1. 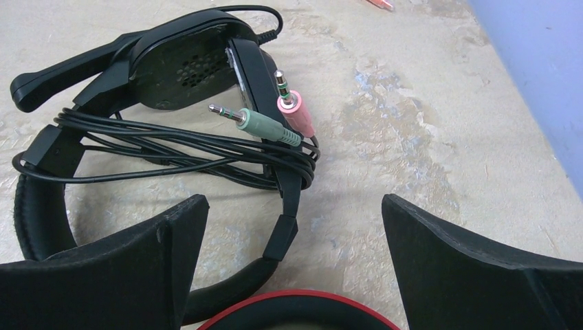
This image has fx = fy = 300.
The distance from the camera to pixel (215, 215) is 7.9 inches.
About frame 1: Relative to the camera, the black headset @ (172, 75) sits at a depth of 7.7 inches.
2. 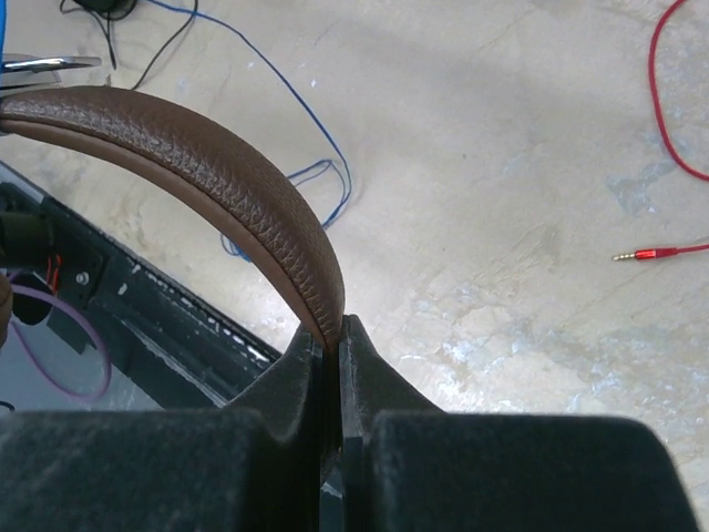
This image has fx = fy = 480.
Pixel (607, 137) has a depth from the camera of 13.7 inches.
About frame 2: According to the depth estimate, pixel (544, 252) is 14.3 inches from the camera.
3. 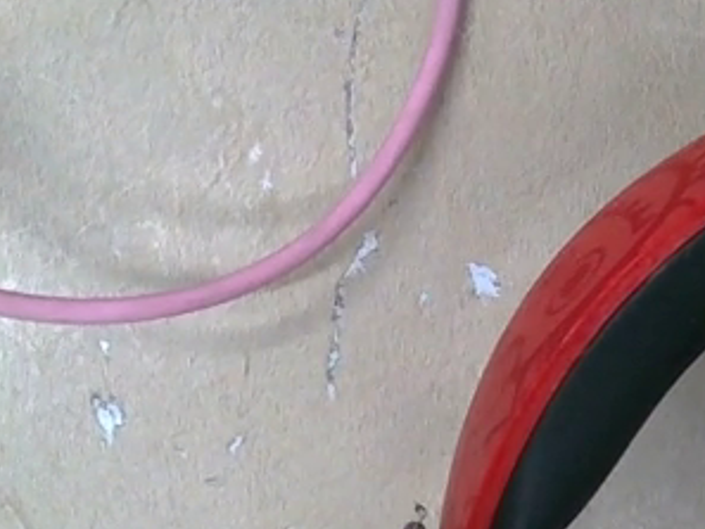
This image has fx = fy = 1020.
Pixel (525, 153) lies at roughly 7.2 inches from the camera.
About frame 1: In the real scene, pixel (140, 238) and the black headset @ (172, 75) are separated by 5.4 inches, point to point.
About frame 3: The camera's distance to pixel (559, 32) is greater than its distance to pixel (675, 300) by 3.0 inches.
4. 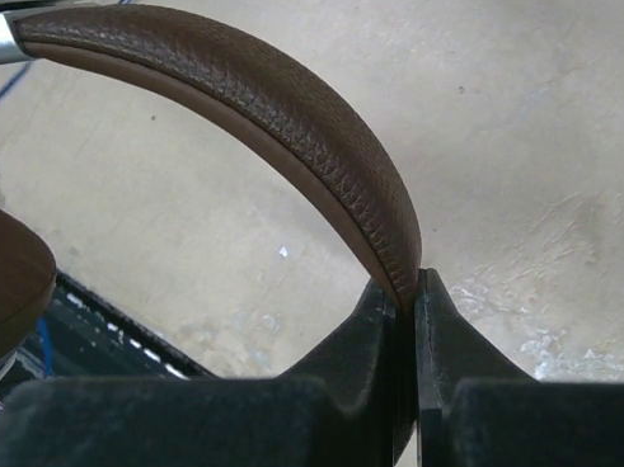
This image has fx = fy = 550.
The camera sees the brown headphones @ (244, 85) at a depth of 4.2 inches.
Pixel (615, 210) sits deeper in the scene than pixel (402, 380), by 6.0 inches.
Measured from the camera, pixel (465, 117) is 10.8 inches away.
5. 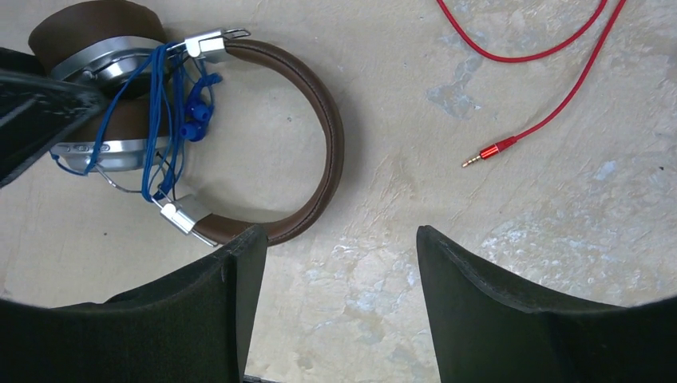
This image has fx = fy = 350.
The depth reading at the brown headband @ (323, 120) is 9.0 inches.
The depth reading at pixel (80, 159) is 8.9 inches.
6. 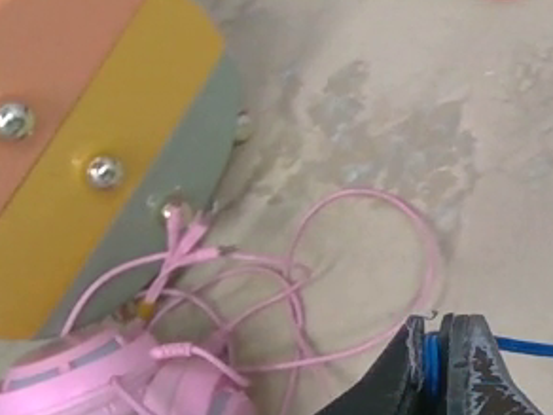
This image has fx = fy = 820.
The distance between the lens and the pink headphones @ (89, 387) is 19.1 inches.
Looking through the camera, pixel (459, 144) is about 22.3 inches away.
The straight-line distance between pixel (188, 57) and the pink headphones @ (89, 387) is 7.9 inches.
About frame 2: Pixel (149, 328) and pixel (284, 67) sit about 11.6 inches from each other.
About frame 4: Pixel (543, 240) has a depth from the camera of 10.4 inches.
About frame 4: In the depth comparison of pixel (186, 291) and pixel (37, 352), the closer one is pixel (186, 291).
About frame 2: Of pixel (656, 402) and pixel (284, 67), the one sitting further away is pixel (284, 67).
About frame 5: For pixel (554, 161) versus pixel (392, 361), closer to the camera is pixel (554, 161).
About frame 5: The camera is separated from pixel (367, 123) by 10.0 inches.
